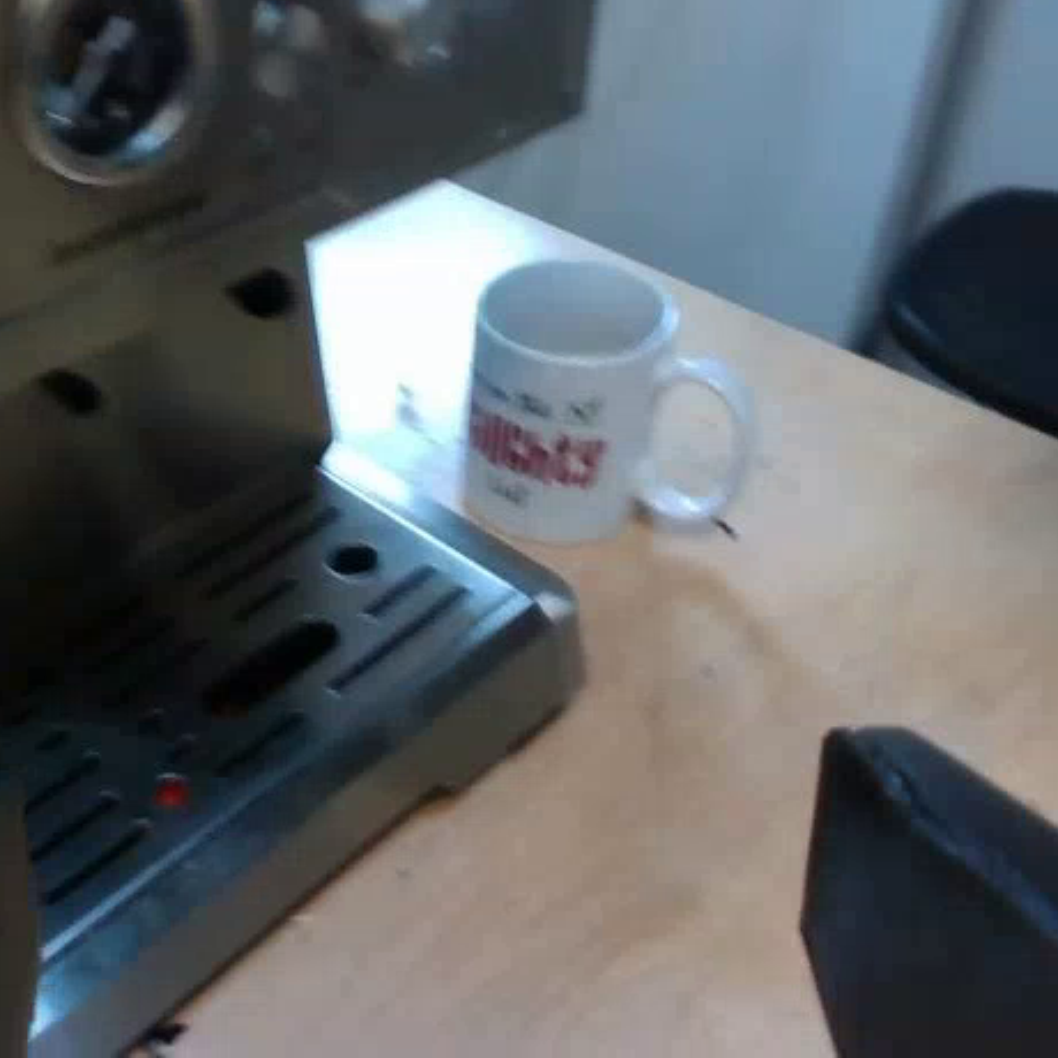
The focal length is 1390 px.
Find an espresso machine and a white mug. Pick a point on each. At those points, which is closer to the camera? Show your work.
Espresso machine: pixel (83, 93), depth ~ 25.8 cm
White mug: pixel (566, 403), depth ~ 53.1 cm
Depths: 25.8 < 53.1
Answer: espresso machine
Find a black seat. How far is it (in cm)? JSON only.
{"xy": [1003, 300], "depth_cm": 110.9}
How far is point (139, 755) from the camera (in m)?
0.421
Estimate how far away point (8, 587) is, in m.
0.446
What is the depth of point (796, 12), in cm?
132.9
